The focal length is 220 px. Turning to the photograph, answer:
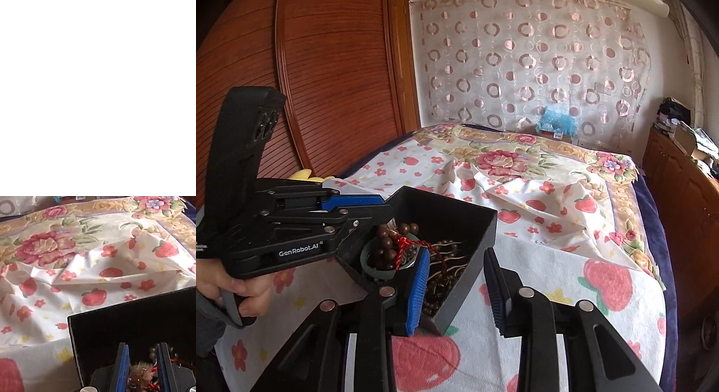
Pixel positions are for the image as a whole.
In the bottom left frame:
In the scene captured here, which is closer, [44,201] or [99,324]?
[99,324]

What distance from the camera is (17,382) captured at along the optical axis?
0.201m

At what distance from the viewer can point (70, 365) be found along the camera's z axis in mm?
212

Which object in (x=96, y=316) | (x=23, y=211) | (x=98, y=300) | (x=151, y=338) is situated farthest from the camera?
(x=23, y=211)

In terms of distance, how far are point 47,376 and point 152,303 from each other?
124 millimetres

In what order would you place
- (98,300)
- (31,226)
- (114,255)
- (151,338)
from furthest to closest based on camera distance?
(31,226), (114,255), (98,300), (151,338)

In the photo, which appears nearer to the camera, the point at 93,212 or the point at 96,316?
the point at 96,316

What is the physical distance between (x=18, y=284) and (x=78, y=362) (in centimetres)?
63.2

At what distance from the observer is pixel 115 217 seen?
3.537ft

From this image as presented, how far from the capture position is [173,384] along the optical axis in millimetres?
80

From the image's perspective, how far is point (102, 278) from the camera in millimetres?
700

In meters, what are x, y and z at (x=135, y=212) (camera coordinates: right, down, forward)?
(0.192, -0.441, 1.123)

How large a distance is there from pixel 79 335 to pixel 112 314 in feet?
0.110

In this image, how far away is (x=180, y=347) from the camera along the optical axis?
0.206 metres

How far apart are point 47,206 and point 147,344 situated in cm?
186.5

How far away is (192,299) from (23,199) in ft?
6.146

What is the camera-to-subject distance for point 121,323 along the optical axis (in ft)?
0.637

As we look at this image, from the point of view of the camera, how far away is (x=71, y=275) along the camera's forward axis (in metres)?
0.728

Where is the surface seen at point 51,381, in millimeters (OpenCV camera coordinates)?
(-48, 83, 201)

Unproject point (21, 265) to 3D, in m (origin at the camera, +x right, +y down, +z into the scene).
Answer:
(-0.294, -0.106, 0.799)

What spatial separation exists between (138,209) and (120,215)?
120 mm

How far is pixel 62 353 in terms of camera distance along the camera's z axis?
22.2cm

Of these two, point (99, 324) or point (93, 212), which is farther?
point (93, 212)
